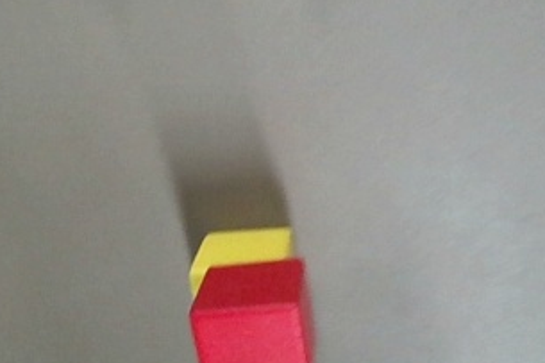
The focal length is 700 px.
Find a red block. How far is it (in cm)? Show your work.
Pixel: (251, 315)
Opposite edges: (193, 337), (309, 325)
Size in the image = sqrt((309 - 193)^2 + (337 - 325)^2) = 117 px
True size ≈ 5.2 cm
Depth = focal length * true size / size in the image = 700 * 5.2 / 117 = 31.1 cm
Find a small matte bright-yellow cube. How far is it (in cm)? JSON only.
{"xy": [270, 244], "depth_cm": 38.0}
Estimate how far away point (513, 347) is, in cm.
43.5
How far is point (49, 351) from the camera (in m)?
0.430
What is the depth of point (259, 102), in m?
0.372
